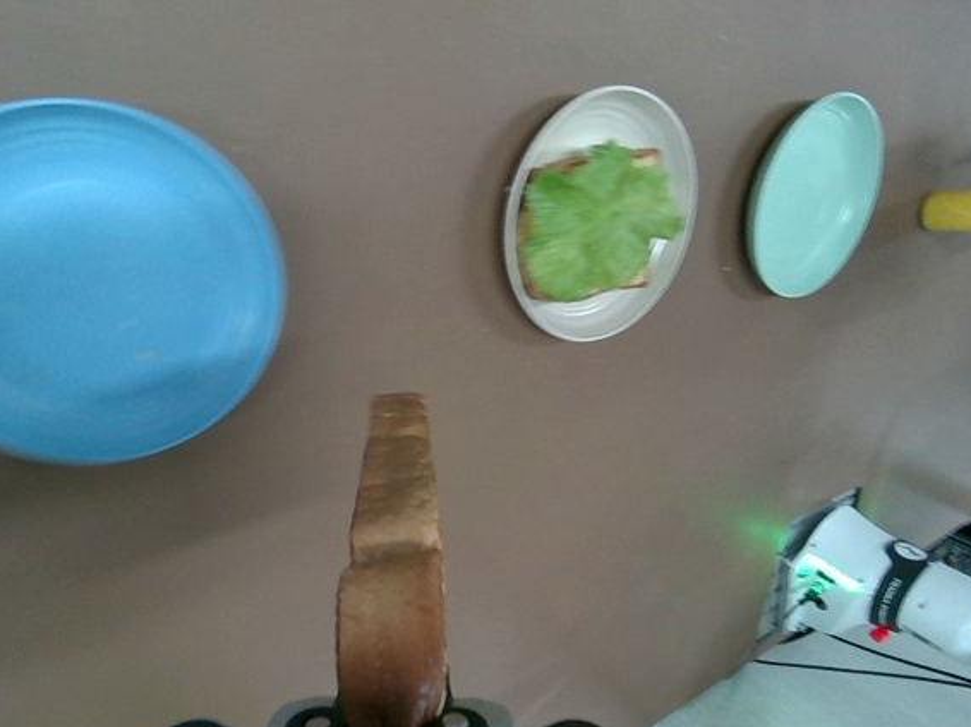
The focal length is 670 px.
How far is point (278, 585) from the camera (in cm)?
52.7
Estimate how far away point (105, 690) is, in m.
0.481
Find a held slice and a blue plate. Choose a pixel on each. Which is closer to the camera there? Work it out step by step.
Held slice: pixel (397, 592), depth ≈ 12.7 cm
Blue plate: pixel (69, 283), depth ≈ 36.9 cm
Depths: 12.7 < 36.9
Closer: held slice
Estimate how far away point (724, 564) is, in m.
0.902
